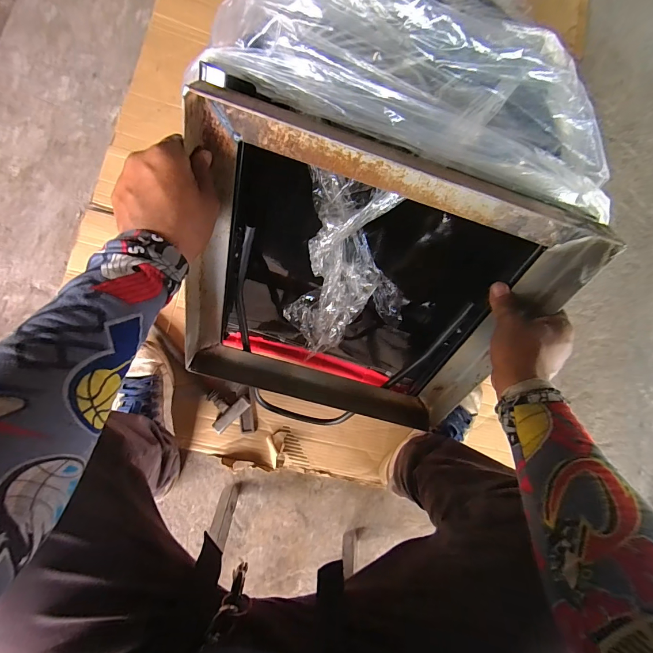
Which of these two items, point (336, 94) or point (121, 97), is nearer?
point (336, 94)

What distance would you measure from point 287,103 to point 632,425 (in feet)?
3.384

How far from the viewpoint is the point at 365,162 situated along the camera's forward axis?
1.042 ft

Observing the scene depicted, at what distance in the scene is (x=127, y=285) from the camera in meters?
0.234

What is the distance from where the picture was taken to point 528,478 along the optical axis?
27.0 cm

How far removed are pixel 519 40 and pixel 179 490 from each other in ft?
2.952

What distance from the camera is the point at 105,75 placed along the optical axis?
0.739 metres

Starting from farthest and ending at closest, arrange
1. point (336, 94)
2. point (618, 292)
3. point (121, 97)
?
point (618, 292) > point (121, 97) > point (336, 94)

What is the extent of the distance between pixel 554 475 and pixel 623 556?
57 mm

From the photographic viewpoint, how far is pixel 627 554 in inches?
7.99

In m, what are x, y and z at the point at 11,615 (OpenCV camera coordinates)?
(-0.204, 0.187, 0.220)

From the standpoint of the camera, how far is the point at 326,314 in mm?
485

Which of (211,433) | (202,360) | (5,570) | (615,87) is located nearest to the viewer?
(5,570)

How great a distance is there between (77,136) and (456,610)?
99.9 centimetres

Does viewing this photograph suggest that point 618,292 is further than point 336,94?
Yes

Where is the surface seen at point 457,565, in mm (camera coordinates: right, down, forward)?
(118, 215, 307)

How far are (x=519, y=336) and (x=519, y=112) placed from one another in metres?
0.248

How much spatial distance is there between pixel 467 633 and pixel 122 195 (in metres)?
0.457

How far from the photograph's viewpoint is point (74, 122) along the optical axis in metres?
0.720

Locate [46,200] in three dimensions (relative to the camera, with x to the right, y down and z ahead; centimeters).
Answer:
(-56.7, -25.4, 69.0)

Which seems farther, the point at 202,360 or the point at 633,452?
the point at 633,452

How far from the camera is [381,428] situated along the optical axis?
2.348 feet

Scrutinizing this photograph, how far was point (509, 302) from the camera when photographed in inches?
14.97
